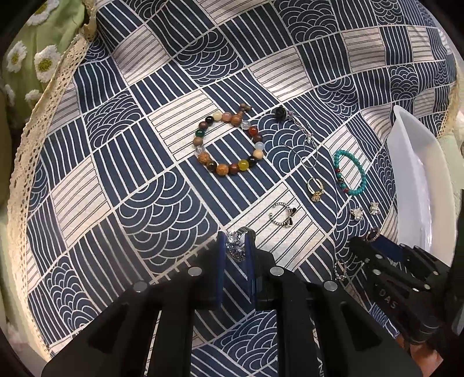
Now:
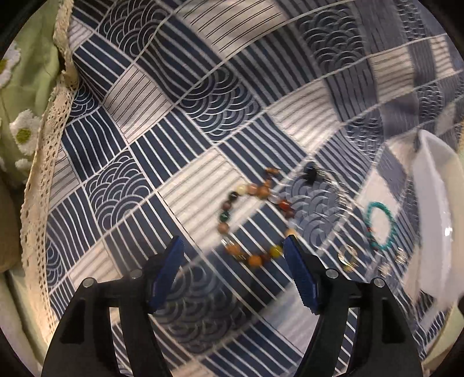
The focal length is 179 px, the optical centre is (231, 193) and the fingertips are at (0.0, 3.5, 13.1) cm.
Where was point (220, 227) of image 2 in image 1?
[195, 141]
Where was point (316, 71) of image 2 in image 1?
[292, 40]
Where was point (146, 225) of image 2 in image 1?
[132, 141]
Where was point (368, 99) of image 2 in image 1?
[341, 69]
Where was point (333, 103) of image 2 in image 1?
[306, 67]
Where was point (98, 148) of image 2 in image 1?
[102, 87]
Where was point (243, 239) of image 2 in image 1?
[213, 152]
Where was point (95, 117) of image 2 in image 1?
[103, 63]
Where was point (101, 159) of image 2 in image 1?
[103, 96]
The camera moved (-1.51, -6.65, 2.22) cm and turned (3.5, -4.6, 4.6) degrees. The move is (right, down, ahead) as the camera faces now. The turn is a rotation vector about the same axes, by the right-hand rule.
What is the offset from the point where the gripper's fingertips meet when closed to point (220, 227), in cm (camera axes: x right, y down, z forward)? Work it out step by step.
Match in image 1: (195, 141)
Lens distortion: small
With the camera's turn undone = (195, 141) rotated by (-3.5, 4.6, -4.6) degrees = (207, 156)
Parallax in y = 156 - 227 = -71 px
Pixels from centre = 156 - 193 = -37 px
Depth = (focal length * move down - pixels from centre * move ahead) / parallax = (179 * (-6.65) - (-37) * 2.22) / (-71) = (-1190.35 - (-82.14)) / (-71) = -1108.21 / (-71) = 15.6 cm
Right of the camera = (x - centre x) * depth / focal length = (220 - 231) * 15.6 / 179 = -1.0 cm
Down from the camera = (y - centre y) * depth / focal length = (227 - 193) * 15.6 / 179 = 3.0 cm
From the fingertips = (right, down, depth) - fingertips = (-1.0, 3.0, 15.6) - (0.0, 3.5, 13.1) = (-1.0, -0.5, 2.5) cm
Between the fingers? no
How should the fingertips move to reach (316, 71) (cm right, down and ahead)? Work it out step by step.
Match in image 1: (292, 40)
Lens distortion: too large to triangulate
Estimated depth ~ 14.1 cm
Right of the camera ~ 9.1 cm
Down from the camera ~ -12.9 cm
From the fingertips = (right, down, depth) - fingertips = (9.1, -12.9, 14.1) - (0.0, 3.5, 13.1) = (9.1, -16.4, 1.0) cm
Between the fingers? no
